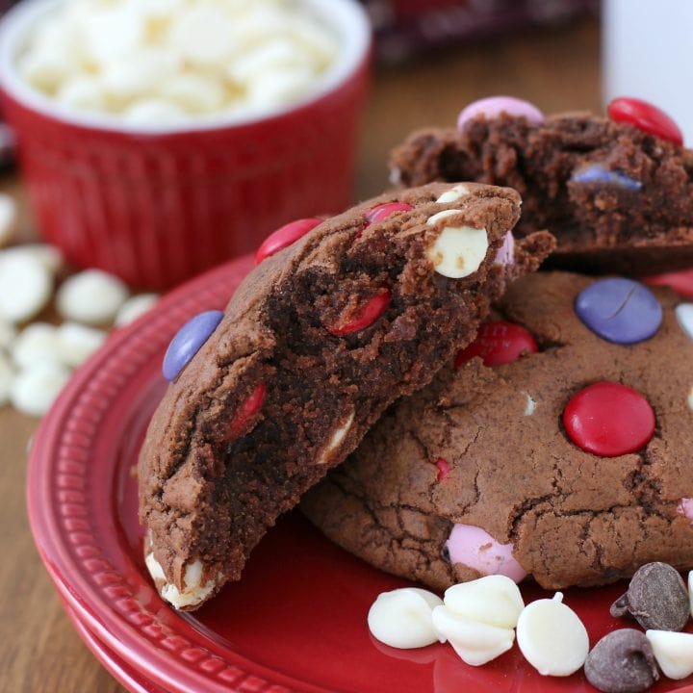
the purple candy-coated chocolate near column 619, row 310 breadth:
1.4 cm
width (the scattered white chocolate chip on table near column 552, row 637):
1.1 cm
closer to viewer the pink candy piece in cookie near column 500, row 108 vs the scattered white chocolate chip on table near column 552, row 637:
the scattered white chocolate chip on table
the chocolate cookie near column 312, row 366 span:
7.2 cm
object length the pink candy piece in cookie near column 500, row 108:
1.3 cm
range to the red candy-coated chocolate near column 608, row 420:
23.5 cm
width of the red candy-coated chocolate near column 608, row 420:
1.3 cm
